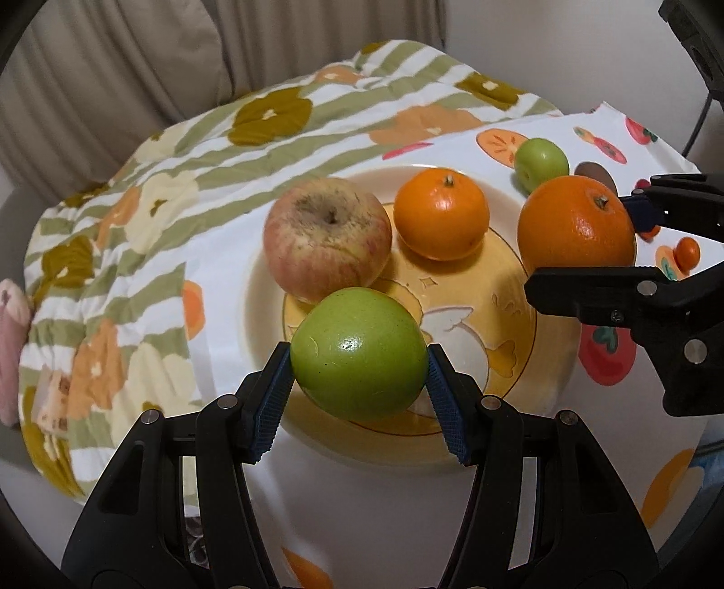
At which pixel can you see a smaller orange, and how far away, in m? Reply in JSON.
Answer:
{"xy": [441, 221], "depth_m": 0.145}

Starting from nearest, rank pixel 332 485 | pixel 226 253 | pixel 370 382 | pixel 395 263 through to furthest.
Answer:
pixel 370 382 → pixel 332 485 → pixel 395 263 → pixel 226 253

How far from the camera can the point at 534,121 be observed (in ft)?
0.936

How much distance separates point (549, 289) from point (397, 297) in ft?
0.323

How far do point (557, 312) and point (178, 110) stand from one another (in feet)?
4.050

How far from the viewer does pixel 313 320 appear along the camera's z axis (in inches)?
3.94

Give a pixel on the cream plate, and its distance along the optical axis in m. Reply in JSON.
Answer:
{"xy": [267, 290], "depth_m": 0.165}

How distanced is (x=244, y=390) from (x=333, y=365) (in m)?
0.032

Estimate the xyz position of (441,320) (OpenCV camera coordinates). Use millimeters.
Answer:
(48, 25, 159)

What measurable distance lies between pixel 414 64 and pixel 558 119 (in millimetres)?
720

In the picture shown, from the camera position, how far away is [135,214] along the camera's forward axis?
56.6 centimetres

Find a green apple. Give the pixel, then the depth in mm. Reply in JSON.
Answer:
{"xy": [359, 352], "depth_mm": 91}

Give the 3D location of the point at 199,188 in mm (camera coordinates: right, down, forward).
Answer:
(-373, -206, 548)

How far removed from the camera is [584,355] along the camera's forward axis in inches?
5.32

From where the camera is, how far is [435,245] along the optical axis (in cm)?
15.2

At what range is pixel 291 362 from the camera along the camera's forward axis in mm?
99

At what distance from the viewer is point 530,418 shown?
0.065m

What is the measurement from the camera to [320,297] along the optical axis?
13.6 centimetres

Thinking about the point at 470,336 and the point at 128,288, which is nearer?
the point at 470,336

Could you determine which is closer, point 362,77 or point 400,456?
point 400,456
